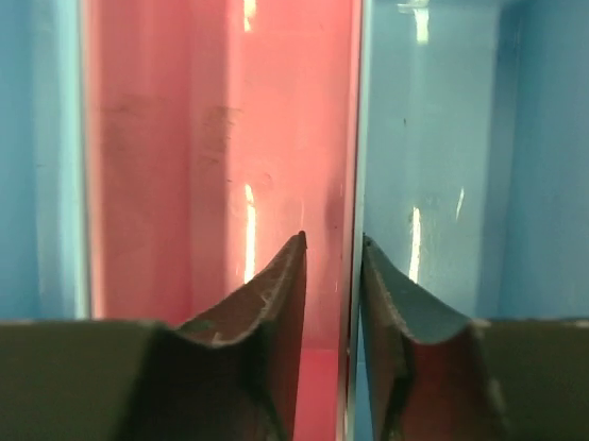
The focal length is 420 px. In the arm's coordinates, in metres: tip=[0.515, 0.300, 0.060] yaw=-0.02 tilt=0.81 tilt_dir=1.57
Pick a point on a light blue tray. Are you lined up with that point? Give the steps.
Light blue tray: at (41, 193)
Where the gripper would land if lowered vertically: (332, 230)
Error right in the image ≈ -0.134 m
Error up in the image ≈ 0.016 m
Image right, in the arm's axes = (cos(yaw), sin(yaw)) = (cos(-0.02), sin(-0.02)) = (1.000, -0.020)
Image up, in the arm's axes = (-sin(yaw), cos(yaw)) = (0.020, 1.000)
Move = error right × image right + error up × image up = -0.134 × (1.000, -0.020) + 0.016 × (0.020, 1.000) = (-0.134, 0.019) m
New position = tip + move = (0.515, 0.300) + (-0.134, 0.019) = (0.381, 0.319) m
Distance to move = √((-0.134)² + 0.019²) = 0.135 m
Lined up (within 0.02 m)? 0.135 ≥ 0.02, so no
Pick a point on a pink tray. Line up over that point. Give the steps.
Pink tray: at (223, 37)
Where the gripper would land if lowered vertically: (332, 230)
Error right in the image ≈ -0.047 m
Error up in the image ≈ 0.084 m
Image right, in the arm's axes = (cos(yaw), sin(yaw)) = (cos(-0.02), sin(-0.02)) = (1.000, -0.020)
Image up, in the arm's axes = (-sin(yaw), cos(yaw)) = (0.020, 1.000)
Move = error right × image right + error up × image up = -0.047 × (1.000, -0.020) + 0.084 × (0.020, 1.000) = (-0.045, 0.085) m
New position = tip + move = (0.515, 0.300) + (-0.045, 0.085) = (0.470, 0.385) m
Distance to move = √((-0.045)² + 0.085²) = 0.096 m
Lined up before the move (within 0.02 m)? 0.096 ≥ 0.02, so no
